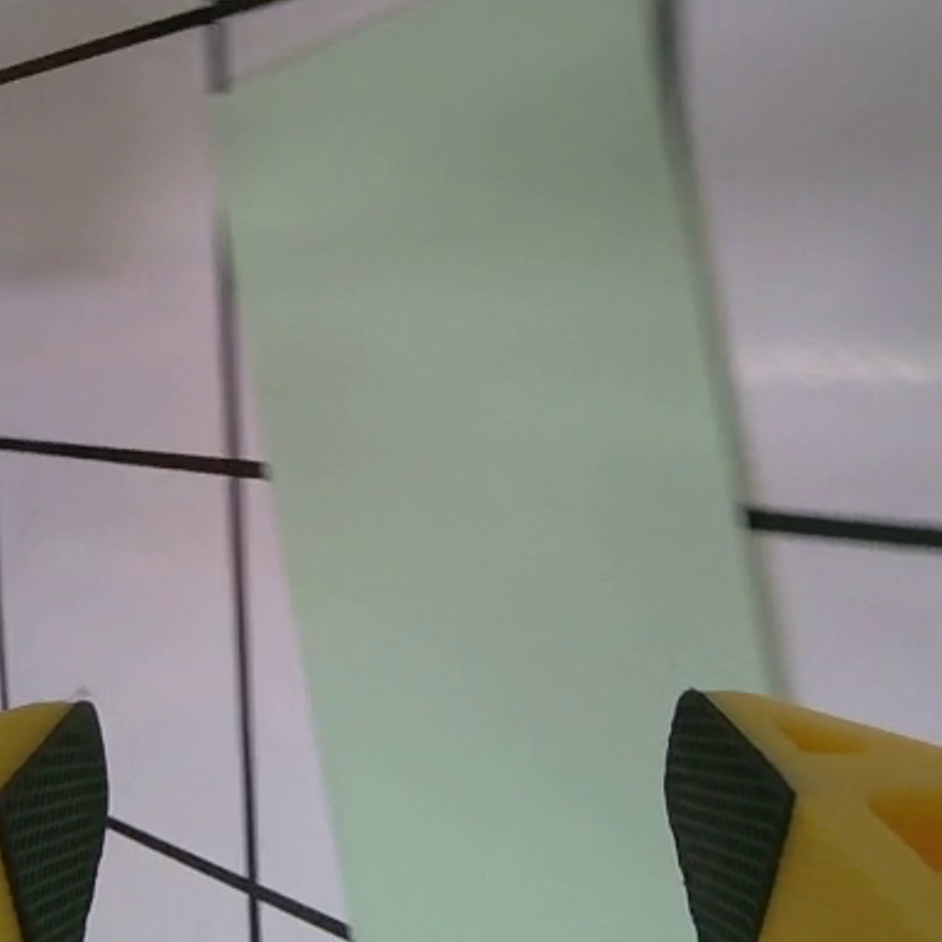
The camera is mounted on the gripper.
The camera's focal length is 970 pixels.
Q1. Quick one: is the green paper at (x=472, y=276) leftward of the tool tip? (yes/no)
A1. No.

